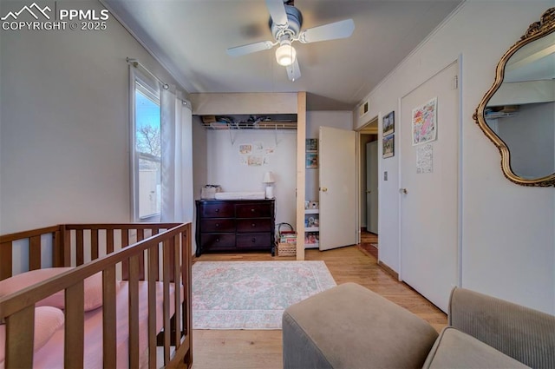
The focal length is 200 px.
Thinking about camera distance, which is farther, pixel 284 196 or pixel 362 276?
pixel 284 196

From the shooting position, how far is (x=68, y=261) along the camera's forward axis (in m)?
1.16

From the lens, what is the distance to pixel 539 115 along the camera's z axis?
39.0 inches

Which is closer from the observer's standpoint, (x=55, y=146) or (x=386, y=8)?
(x=55, y=146)

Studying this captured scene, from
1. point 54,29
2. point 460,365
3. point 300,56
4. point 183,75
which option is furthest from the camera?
point 183,75

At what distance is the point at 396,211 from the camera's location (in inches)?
87.0

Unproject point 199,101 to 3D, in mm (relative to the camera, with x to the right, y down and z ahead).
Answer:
(-1103, -1183, 2783)

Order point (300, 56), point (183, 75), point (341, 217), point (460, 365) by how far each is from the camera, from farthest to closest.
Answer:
point (341, 217)
point (183, 75)
point (300, 56)
point (460, 365)

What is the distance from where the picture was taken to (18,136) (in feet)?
3.11

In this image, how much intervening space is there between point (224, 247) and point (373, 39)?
2.96 metres

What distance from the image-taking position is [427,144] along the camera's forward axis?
1740 mm

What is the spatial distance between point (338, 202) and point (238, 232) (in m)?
1.64

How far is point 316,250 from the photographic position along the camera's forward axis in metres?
3.08

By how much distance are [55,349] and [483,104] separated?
92.3 inches

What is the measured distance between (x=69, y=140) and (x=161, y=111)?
939 mm

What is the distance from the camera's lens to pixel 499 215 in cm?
117

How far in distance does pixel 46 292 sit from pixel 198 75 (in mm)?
2419

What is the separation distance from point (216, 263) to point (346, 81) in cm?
287

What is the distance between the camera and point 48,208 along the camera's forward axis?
42.4 inches

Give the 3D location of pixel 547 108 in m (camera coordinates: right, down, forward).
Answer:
(1.32, -0.37, 0.96)

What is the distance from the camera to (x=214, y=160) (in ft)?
11.0

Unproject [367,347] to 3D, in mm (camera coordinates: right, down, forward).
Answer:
(319, 580, 697)
